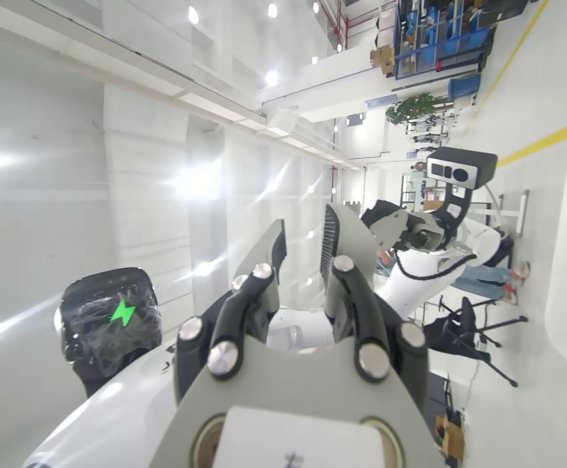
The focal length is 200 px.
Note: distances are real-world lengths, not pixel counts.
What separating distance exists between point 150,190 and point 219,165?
1.580 m

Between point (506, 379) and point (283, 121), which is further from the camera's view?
point (283, 121)

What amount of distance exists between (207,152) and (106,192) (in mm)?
2067

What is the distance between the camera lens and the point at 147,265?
13.216 feet

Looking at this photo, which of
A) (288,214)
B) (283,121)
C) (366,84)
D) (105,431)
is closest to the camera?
(105,431)

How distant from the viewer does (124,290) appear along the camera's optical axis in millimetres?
445

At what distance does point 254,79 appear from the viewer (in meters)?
5.100

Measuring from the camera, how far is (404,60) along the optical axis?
404.1 cm

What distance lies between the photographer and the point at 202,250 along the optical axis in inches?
188.21

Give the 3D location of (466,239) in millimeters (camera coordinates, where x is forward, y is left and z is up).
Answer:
(300, -252, -32)

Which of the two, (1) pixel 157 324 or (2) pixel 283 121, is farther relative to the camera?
(2) pixel 283 121

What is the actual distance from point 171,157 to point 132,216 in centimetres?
140.2

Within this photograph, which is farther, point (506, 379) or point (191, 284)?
point (191, 284)

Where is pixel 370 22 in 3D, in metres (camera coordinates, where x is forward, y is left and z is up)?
(5.429, -1.935, 5.389)

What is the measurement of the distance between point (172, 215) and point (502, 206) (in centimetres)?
560.5

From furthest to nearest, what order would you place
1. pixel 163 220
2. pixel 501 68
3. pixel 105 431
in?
1. pixel 163 220
2. pixel 501 68
3. pixel 105 431

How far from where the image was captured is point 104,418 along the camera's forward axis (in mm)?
229

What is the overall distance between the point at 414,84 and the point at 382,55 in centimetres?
94.2

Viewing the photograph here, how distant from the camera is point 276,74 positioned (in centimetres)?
538.9

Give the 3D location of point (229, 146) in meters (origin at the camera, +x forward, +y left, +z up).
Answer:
(4.986, 1.801, 1.845)

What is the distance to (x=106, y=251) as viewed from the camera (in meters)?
3.734

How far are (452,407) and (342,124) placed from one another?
8258 mm

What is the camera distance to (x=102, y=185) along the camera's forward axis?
3.620m
